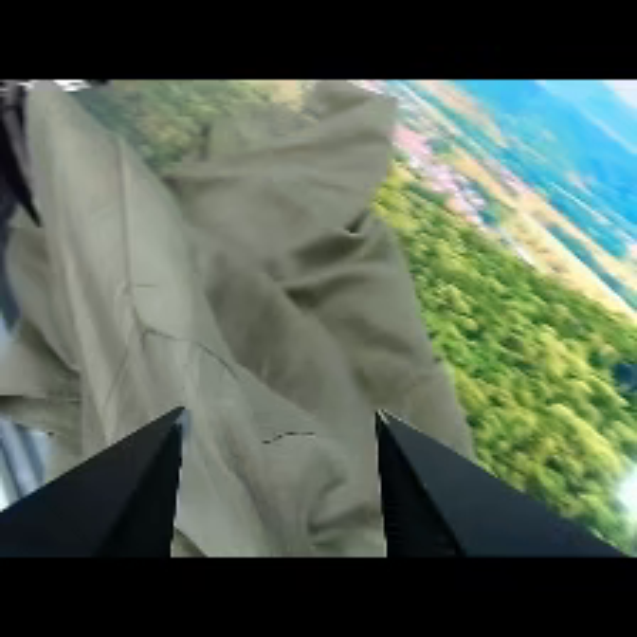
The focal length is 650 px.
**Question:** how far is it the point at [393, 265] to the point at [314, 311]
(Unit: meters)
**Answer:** Approximately 0.068 meters

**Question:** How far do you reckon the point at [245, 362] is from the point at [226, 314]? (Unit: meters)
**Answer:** Approximately 0.041 meters

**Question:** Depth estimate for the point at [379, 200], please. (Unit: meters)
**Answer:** Approximately 0.508 meters

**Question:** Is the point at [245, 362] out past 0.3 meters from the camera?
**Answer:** Yes

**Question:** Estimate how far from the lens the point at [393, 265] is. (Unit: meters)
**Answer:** Approximately 0.479 meters

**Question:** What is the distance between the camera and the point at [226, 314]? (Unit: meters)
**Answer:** Approximately 0.474 meters

